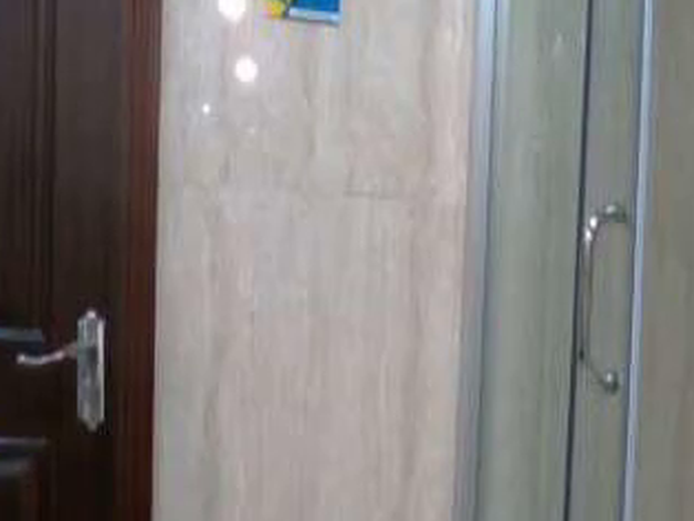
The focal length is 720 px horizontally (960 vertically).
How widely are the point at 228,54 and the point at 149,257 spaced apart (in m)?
0.283

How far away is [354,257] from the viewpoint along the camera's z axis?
4.056 ft

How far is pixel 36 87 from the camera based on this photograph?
4.182ft

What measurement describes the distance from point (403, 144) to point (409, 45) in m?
0.130

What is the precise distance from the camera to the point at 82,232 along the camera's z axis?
4.185ft

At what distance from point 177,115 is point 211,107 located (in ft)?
0.178

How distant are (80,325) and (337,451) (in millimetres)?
472

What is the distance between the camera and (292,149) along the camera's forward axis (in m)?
1.229

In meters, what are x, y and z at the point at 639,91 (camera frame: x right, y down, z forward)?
(0.334, -0.144, 0.800)

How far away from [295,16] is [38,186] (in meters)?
0.489

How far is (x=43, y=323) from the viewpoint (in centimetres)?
126.4

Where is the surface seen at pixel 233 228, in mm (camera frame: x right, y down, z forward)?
(-186, -39, 1212)

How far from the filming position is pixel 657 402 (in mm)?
1311

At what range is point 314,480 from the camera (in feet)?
3.987

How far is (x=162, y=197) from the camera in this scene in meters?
1.199

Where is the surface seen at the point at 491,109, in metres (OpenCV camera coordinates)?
(0.253, -0.197, 1.242)

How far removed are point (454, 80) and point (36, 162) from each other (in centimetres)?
72.6

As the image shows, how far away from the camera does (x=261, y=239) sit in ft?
3.993
